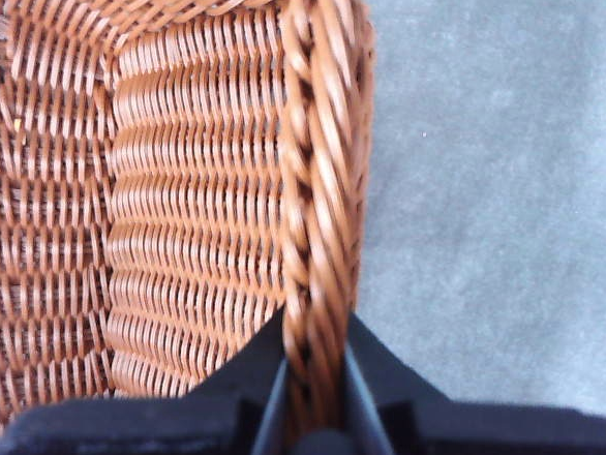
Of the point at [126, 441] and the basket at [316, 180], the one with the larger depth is the basket at [316, 180].
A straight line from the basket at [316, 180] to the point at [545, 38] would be 7.9 inches long.
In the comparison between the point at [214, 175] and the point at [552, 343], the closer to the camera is the point at [214, 175].
